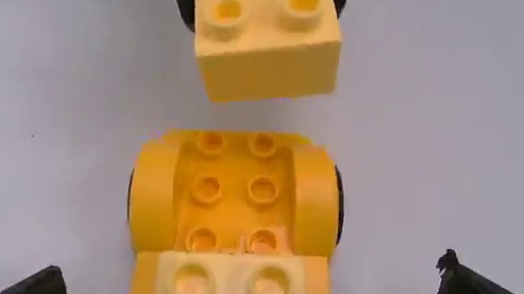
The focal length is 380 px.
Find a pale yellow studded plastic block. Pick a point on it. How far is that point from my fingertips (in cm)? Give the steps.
Where the fingertips would meet: at (253, 285), depth ≈ 9.5 cm
Pale yellow studded plastic block: at (268, 31), depth ≈ 8.4 cm
Forward = object depth − fingertip depth = 8.4 − 9.5 = -1.1 cm
Right of the fingertips ≈ 0.3 cm
Down from the fingertips ≈ -6.0 cm
Distance = √(forward² + right² + down²) = √((-1.1)² + 0.3² + (-6.0)²) = 6.1 cm
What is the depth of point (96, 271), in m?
0.120
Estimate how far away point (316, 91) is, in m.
0.095
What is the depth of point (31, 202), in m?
0.132
